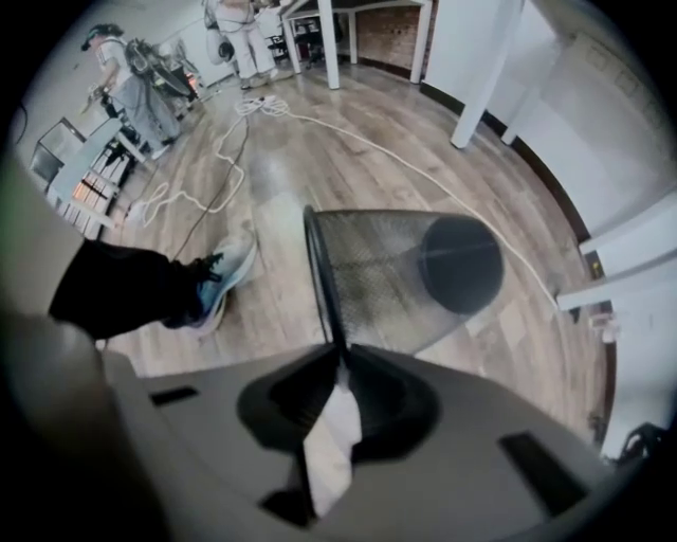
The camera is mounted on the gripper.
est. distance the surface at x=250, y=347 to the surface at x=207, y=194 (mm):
616
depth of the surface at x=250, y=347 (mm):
330
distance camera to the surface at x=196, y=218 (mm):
470
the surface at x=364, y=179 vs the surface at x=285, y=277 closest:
surface at x=285, y=277
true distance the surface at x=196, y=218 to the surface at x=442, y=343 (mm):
884
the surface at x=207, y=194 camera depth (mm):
503
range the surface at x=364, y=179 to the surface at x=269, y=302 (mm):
443
